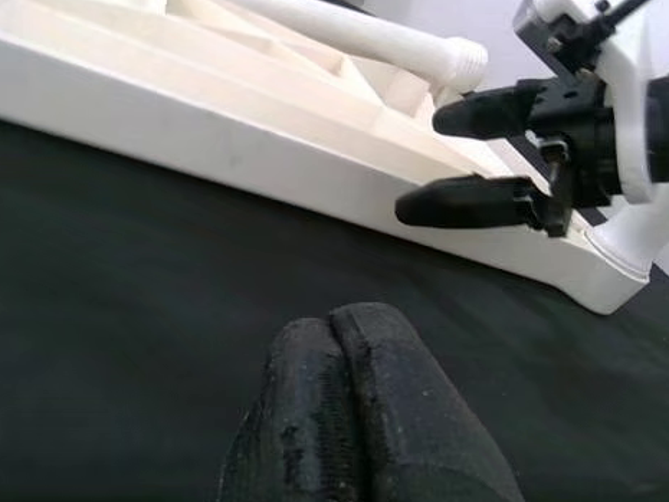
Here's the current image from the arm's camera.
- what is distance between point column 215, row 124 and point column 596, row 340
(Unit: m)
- It comes to 0.297 m.
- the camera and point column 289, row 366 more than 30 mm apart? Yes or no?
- Yes
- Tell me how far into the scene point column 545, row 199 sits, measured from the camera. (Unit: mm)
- The depth is 289 mm.
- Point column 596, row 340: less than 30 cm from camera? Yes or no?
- No
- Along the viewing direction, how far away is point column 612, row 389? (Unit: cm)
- Roughly 35.4 cm.
